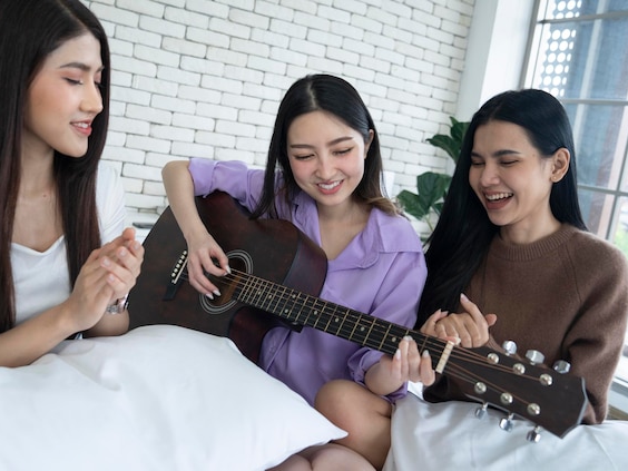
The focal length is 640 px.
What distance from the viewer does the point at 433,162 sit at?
436 cm

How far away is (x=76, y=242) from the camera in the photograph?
1.35 metres

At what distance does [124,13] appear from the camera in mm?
3114

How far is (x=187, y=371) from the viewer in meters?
1.12

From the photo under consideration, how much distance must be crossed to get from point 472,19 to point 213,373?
376 cm

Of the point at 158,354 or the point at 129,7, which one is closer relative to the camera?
the point at 158,354

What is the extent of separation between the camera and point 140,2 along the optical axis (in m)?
3.14

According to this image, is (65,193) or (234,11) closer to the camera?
(65,193)

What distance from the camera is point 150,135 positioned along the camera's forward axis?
333cm

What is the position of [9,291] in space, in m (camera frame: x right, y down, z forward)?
(-0.58, 0.11, 1.24)

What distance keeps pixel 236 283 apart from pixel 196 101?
1.97 metres

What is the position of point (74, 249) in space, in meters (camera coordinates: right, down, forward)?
(-0.50, 0.03, 1.35)

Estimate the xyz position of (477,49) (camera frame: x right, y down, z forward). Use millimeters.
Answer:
(1070, -1220, 4198)

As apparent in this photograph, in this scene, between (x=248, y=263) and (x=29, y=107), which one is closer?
(x=29, y=107)

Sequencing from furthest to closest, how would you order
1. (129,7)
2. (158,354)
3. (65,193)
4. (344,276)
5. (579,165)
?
(579,165) > (129,7) > (344,276) > (65,193) > (158,354)

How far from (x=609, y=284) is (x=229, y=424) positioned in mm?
908

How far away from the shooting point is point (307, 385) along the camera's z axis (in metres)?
1.64

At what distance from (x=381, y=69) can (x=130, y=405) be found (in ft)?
11.0

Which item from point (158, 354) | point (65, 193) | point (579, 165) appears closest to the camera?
point (158, 354)

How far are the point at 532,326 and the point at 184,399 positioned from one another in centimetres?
87

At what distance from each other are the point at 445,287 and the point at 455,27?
302cm

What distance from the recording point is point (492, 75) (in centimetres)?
415

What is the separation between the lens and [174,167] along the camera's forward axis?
6.66ft
